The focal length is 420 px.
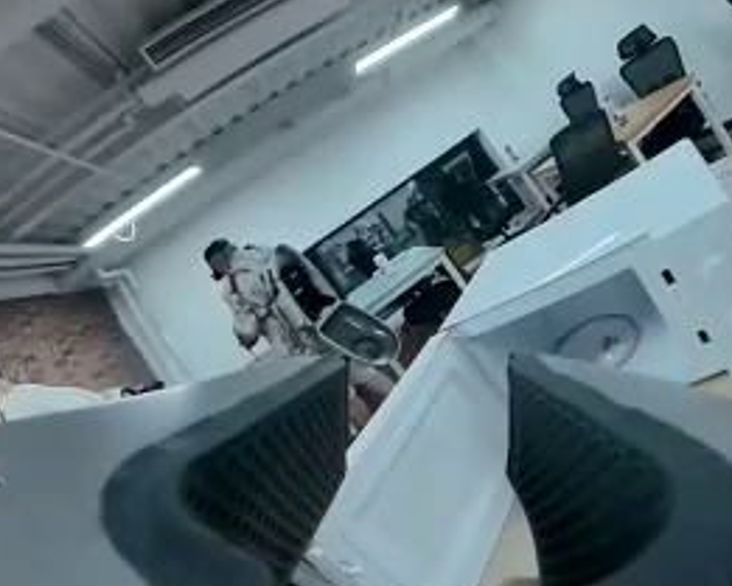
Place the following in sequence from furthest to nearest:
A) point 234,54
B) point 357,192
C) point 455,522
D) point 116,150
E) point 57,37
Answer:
point 357,192, point 116,150, point 234,54, point 57,37, point 455,522

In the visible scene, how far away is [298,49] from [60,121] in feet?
5.978

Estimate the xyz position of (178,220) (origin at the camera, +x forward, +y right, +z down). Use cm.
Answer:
(416.6, -191.6, -65.8)

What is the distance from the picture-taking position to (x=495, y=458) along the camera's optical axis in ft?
2.074

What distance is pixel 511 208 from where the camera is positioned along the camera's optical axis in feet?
14.225

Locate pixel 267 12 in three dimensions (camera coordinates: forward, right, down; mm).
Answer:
(2196, -667, -1670)

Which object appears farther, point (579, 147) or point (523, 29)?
point (523, 29)

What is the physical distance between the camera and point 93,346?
4.094 m

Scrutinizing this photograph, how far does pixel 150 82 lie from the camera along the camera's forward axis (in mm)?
2259

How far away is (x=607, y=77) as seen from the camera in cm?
318.7

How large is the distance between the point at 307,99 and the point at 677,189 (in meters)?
4.080

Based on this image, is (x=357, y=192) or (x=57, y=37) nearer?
(x=57, y=37)

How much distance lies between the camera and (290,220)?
4.217 metres

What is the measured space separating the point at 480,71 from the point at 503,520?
14.404 ft

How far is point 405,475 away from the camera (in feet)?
1.757

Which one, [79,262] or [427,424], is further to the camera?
[79,262]

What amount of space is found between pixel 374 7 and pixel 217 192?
2.374 meters

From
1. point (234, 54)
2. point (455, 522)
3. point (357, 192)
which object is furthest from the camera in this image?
point (357, 192)

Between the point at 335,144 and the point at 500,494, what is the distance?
3925 mm

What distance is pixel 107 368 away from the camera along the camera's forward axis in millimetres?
4115

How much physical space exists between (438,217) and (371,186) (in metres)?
0.751

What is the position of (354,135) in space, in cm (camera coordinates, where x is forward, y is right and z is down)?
(405.3, -14.0, -156.0)

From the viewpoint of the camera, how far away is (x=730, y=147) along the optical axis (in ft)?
6.261
